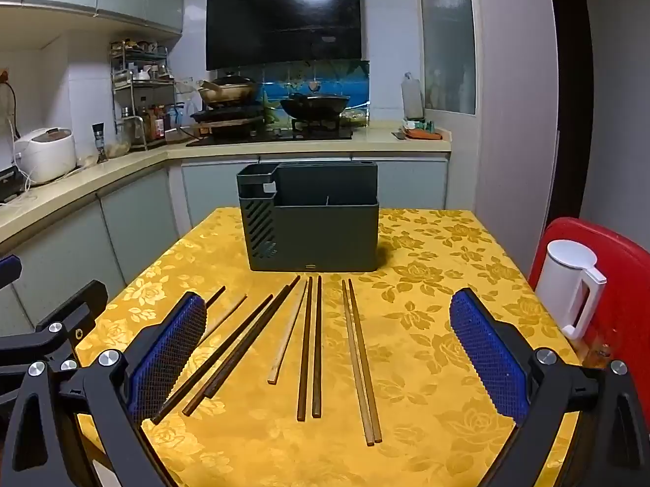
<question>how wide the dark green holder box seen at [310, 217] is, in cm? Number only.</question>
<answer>20.5</answer>
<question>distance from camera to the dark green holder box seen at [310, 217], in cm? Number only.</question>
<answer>44.3</answer>
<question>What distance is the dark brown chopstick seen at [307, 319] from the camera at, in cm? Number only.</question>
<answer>36.8</answer>
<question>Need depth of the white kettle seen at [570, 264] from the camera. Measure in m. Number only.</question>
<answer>0.470</answer>
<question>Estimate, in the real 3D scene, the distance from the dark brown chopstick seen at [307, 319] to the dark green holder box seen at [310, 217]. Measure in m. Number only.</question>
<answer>0.149</answer>
